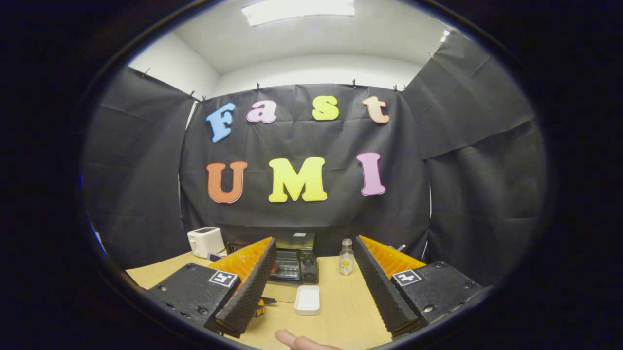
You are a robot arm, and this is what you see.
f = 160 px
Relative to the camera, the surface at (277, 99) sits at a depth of 106.7 centimeters.
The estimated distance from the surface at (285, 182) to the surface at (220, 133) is 66.1 centimeters.
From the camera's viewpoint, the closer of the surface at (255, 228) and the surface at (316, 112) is the surface at (255, 228).
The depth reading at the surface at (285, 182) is 95.8 centimeters.
